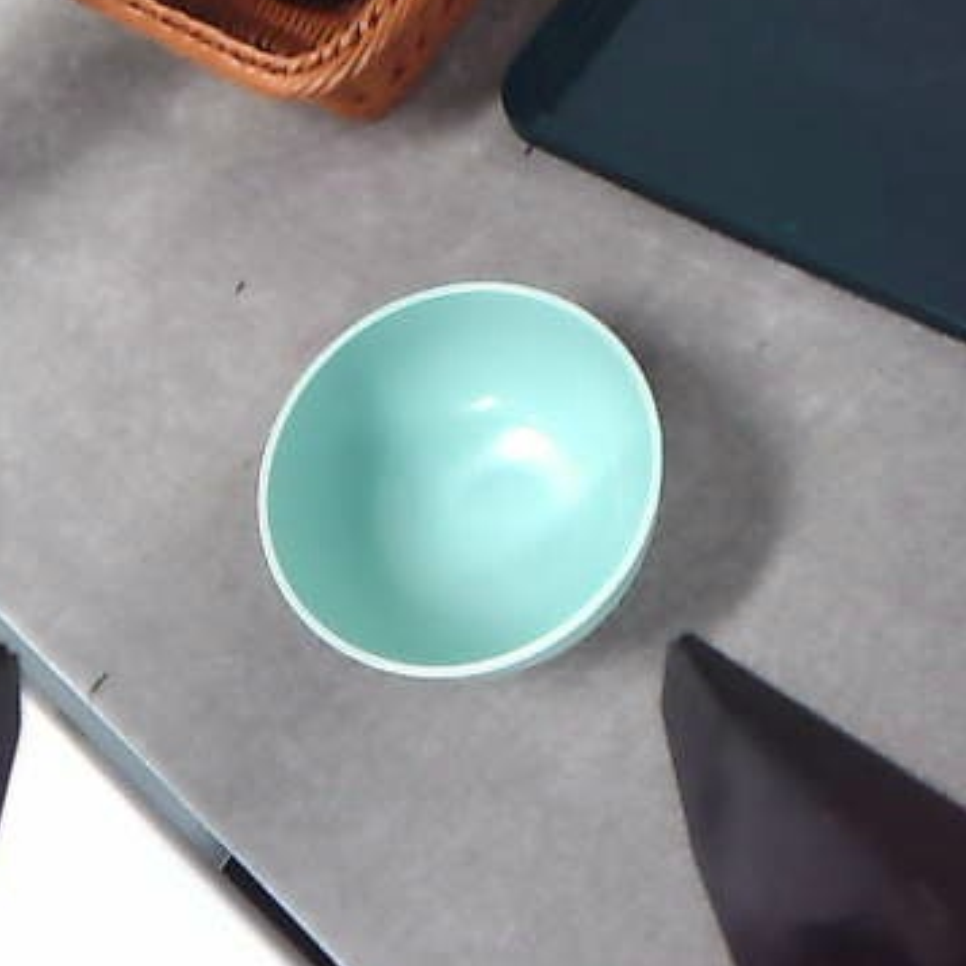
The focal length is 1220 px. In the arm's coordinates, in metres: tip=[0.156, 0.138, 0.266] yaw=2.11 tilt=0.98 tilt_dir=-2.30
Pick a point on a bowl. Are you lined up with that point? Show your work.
Bowl: at (461, 480)
Where the gripper would land, going straight down: (727, 955)
Gap right in the picture: about -0.060 m
Gap up in the picture: about 0.143 m
Picture right, in the arm's axes = (cos(yaw), sin(yaw)) = (cos(2.11), sin(2.11)) = (-0.513, 0.858)
Picture up, in the arm's axes = (-sin(yaw), cos(yaw)) = (-0.858, -0.513)
Move = gap right * picture right + gap up * picture up = -0.060 * (-0.513, 0.858) + 0.143 * (-0.858, -0.513) = (-0.092, -0.125) m
New position = tip + move = (0.156, 0.138) + (-0.092, -0.125) = (0.064, 0.013) m
Length of the move = sqrt((-0.092)^2 + (-0.125)^2) = 0.155 m
Lined up (within 0.02 m)? 0.155 >= 0.02, so no
